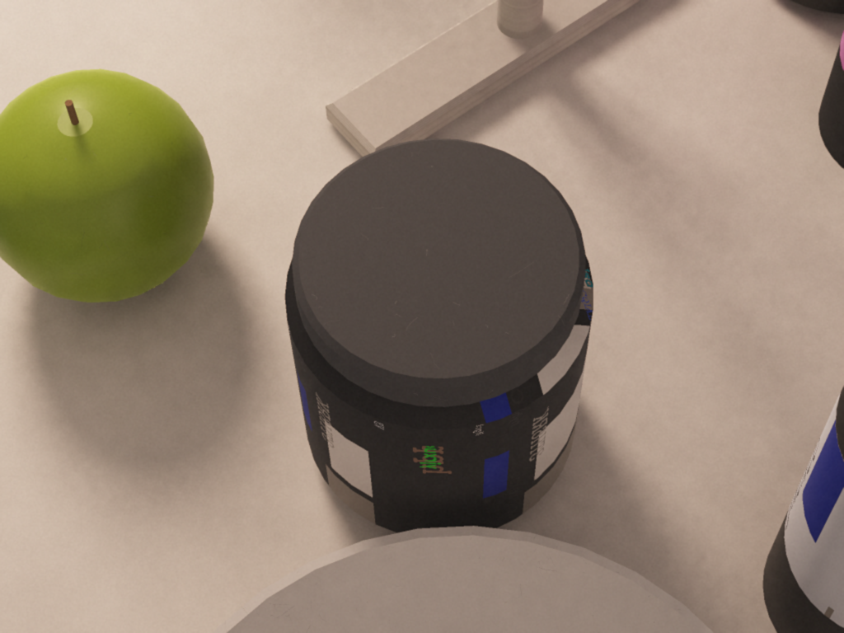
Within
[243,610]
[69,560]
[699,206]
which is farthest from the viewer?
[699,206]

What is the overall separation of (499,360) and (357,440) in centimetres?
5.8

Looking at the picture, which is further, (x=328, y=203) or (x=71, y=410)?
(x=71, y=410)

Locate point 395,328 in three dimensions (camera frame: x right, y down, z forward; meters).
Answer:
(-0.007, 0.003, 0.452)

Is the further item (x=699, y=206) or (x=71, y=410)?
(x=699, y=206)

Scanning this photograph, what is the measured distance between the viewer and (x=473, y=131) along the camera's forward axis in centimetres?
61.5

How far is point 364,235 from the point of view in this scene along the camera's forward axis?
1.533 ft

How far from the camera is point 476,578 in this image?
0.500 meters

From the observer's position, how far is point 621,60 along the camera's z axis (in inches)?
24.81

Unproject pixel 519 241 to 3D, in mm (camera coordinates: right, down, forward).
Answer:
(27, -21, 465)

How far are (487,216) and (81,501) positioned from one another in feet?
0.571

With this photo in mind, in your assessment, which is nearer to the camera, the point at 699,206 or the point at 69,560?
the point at 69,560

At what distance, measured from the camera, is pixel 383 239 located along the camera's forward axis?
0.466 meters

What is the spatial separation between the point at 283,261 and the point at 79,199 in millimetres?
90

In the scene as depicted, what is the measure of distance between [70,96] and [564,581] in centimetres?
22.1

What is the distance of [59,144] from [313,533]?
5.85 inches

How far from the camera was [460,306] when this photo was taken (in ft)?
1.493

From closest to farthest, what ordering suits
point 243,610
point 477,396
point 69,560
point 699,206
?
point 477,396
point 243,610
point 69,560
point 699,206

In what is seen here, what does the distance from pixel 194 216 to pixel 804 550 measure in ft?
0.731

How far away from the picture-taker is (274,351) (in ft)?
1.869

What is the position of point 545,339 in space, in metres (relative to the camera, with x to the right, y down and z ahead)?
(0.034, 0.006, 0.450)

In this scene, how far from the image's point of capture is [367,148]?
23.58 inches

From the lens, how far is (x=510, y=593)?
50.0cm
